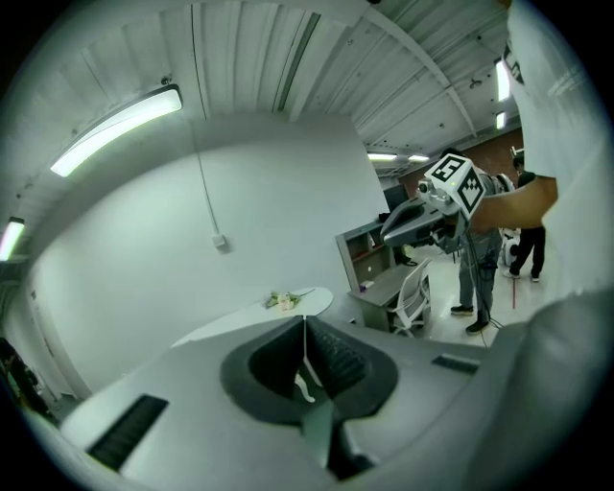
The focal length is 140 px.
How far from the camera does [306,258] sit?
129.5 centimetres

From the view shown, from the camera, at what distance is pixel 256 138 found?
118.0 centimetres

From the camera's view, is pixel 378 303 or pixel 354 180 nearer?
pixel 378 303

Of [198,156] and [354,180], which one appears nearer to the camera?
[198,156]

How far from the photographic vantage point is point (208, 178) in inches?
40.11

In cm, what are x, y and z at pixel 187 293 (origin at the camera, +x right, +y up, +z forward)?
(-93.2, -38.5, 91.4)

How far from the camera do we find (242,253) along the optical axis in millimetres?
1099

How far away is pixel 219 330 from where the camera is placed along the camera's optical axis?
797 mm

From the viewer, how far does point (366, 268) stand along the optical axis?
1.536m

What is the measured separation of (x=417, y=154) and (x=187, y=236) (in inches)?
214.96

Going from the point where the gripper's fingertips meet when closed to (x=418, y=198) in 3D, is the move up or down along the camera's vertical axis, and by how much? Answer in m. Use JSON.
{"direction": "up", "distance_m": 0.139}

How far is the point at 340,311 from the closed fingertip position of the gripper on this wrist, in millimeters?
1470

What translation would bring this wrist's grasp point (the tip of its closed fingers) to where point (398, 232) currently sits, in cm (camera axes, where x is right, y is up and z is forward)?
(13.6, 7.3, 9.5)

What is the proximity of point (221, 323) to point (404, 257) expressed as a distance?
2.012m

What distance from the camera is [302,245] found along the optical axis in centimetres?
128.9

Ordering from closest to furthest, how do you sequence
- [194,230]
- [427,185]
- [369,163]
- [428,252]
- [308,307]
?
[427,185]
[308,307]
[194,230]
[369,163]
[428,252]

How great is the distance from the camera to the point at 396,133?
7.887 feet

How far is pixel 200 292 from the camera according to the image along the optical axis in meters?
0.954

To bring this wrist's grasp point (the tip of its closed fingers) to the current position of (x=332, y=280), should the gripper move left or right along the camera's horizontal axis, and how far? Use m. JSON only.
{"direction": "right", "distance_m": 0.243}

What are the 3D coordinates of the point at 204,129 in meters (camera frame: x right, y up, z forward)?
(-0.975, 1.104, 0.993)

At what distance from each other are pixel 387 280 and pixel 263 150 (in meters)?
1.792

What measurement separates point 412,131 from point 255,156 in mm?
3579

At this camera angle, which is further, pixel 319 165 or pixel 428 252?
pixel 428 252

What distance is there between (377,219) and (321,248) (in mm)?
858

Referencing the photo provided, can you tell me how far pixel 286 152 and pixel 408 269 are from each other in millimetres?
1781

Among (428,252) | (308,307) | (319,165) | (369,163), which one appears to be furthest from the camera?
(428,252)

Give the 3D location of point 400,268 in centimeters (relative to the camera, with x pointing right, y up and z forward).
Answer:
(108.8, -28.0, 149.9)
